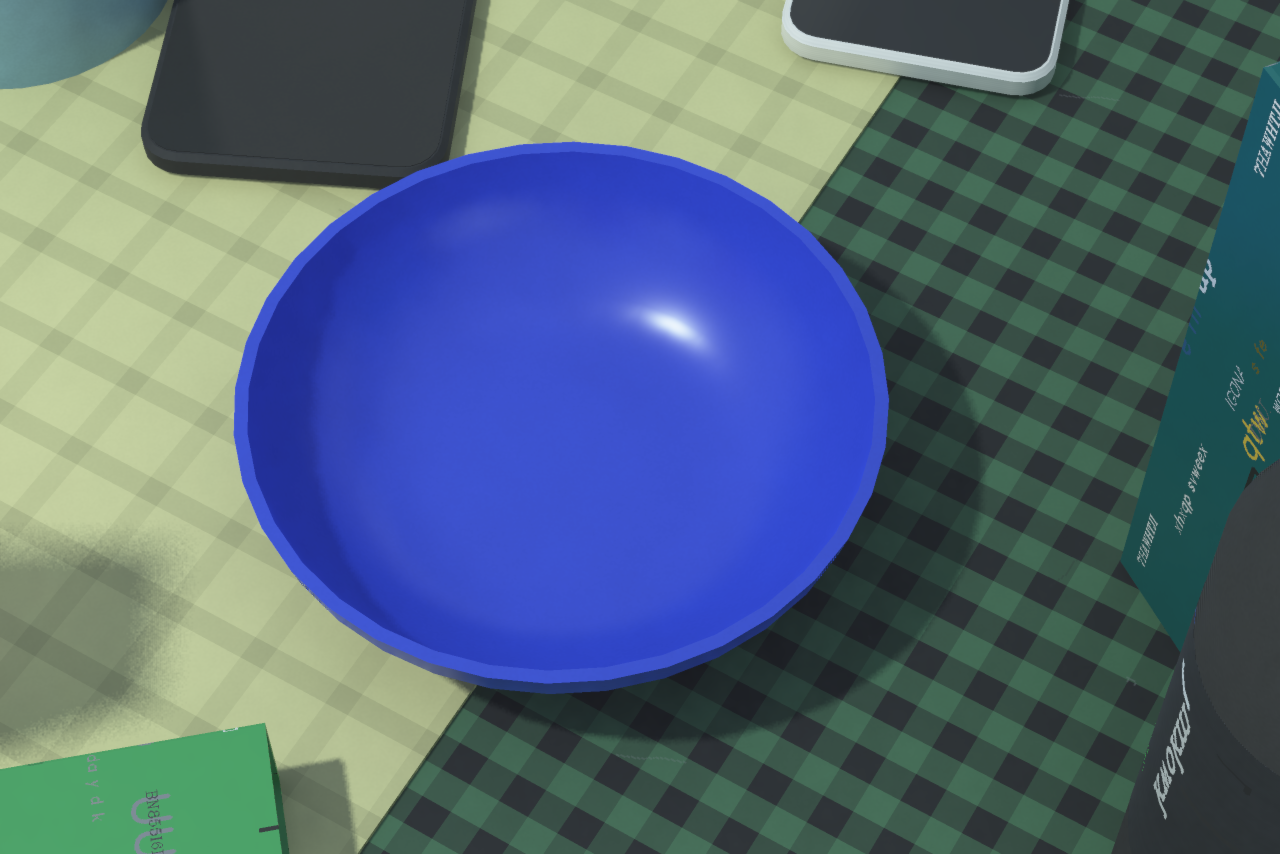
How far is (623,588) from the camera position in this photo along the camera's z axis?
584mm

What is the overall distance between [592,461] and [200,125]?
139 mm

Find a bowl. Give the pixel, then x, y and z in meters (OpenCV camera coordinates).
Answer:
(561, 416), at (-0.018, -0.002, 0.610)

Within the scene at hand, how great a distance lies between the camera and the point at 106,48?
674mm

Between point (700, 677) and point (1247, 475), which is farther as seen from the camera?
point (700, 677)

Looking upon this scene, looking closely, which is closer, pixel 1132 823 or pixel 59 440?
pixel 1132 823

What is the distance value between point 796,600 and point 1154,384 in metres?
0.12

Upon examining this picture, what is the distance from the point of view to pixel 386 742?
56.7 cm

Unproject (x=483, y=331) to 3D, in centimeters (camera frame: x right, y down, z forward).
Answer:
(-3.7, -2.3, 62.0)

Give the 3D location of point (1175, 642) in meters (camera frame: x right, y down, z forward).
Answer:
(0.119, 0.048, 0.580)

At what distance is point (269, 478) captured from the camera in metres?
0.57

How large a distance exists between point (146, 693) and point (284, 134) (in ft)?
0.51

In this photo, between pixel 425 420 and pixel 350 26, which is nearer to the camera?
pixel 425 420

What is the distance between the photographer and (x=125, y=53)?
0.68m

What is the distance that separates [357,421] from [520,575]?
0.178 feet

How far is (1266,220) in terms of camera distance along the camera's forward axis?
18.59 inches

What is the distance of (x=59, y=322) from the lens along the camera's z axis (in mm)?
630

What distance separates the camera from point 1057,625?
0.58 metres
